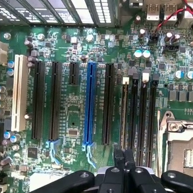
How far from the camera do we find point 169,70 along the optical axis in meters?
0.21

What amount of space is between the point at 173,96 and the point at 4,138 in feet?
0.66

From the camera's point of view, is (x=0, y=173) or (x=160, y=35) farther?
(x=0, y=173)

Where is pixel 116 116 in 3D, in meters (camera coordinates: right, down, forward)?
(0.022, 0.023, 0.214)

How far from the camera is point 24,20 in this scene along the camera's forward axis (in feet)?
0.72

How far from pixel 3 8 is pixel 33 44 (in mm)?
48

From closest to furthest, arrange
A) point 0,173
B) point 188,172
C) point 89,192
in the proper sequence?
point 89,192
point 188,172
point 0,173

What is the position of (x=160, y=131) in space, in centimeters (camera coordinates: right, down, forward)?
(7.0, 3.9, 20.5)

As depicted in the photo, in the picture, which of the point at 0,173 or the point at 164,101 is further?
the point at 0,173

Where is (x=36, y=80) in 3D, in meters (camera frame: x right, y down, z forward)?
(-0.067, -0.018, 0.218)

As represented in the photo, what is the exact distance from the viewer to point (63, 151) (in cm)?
22.2

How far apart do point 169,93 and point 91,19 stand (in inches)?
4.57

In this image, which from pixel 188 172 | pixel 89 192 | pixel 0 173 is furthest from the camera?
pixel 0 173

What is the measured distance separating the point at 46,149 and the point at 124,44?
0.15m

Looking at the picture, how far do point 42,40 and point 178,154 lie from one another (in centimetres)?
20.3

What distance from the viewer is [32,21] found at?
221 mm

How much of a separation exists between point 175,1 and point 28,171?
0.25 meters

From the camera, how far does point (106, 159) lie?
0.21m

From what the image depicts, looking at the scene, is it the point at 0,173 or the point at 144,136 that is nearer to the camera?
the point at 144,136

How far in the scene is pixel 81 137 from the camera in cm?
22.0

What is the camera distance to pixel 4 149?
0.23 meters

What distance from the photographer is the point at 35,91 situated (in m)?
0.22

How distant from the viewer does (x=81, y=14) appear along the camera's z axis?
0.20 meters
